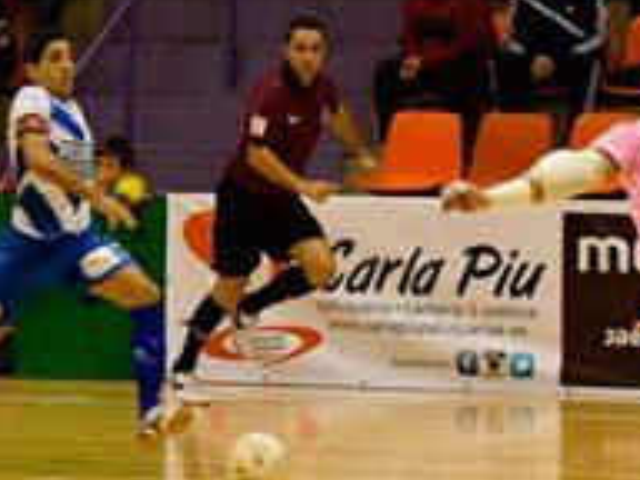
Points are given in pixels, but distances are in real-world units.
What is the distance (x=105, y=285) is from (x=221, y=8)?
31.8 ft

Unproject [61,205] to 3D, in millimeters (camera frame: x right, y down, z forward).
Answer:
(-1200, -162, 15495)

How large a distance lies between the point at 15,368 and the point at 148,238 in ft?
4.53

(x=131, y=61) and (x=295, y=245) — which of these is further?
(x=131, y=61)

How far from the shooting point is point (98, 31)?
83.8ft

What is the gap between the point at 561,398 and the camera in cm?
2028

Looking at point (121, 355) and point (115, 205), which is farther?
point (121, 355)

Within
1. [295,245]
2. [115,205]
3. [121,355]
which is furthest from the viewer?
[121,355]

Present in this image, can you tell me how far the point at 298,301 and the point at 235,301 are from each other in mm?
2563

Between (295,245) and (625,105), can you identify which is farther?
(625,105)

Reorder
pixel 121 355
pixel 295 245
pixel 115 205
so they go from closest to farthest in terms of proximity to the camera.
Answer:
1. pixel 115 205
2. pixel 295 245
3. pixel 121 355

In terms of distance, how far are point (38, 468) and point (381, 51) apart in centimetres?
954

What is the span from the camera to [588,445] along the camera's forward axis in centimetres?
1689

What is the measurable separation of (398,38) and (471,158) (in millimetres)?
2402

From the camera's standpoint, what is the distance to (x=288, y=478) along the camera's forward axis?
48.8 feet

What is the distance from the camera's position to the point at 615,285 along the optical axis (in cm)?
2036

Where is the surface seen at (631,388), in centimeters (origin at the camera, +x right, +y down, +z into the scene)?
(189, 90, 2036)

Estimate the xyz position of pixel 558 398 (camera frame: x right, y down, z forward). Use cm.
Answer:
(144, 96, 2028)

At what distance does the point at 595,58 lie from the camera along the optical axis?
22129 millimetres

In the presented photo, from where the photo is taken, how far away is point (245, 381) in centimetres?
2152

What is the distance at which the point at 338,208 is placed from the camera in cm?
2105

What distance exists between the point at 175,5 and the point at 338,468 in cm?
1033

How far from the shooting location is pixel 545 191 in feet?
36.5
